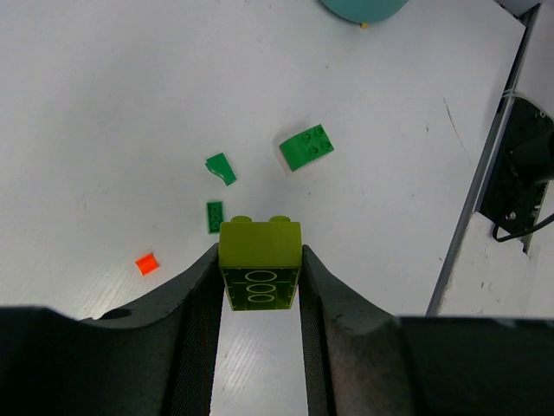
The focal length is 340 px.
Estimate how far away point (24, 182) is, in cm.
30.6
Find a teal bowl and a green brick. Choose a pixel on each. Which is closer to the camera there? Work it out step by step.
Teal bowl: at (376, 13), depth ≈ 40.4 cm
Green brick: at (305, 147), depth ≈ 35.0 cm
Compare the depths: 35.0 < 40.4
Closer: green brick
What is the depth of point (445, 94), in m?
0.47
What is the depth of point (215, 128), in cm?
36.5
